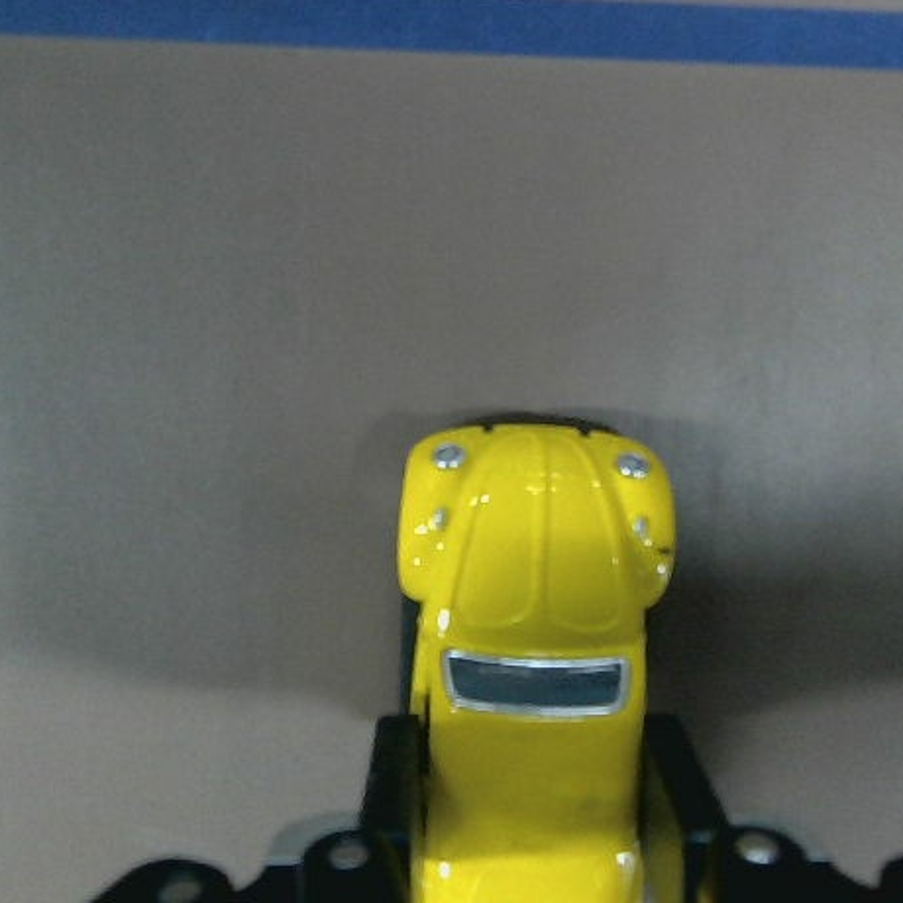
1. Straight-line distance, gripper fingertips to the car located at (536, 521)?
About 4.5 centimeters
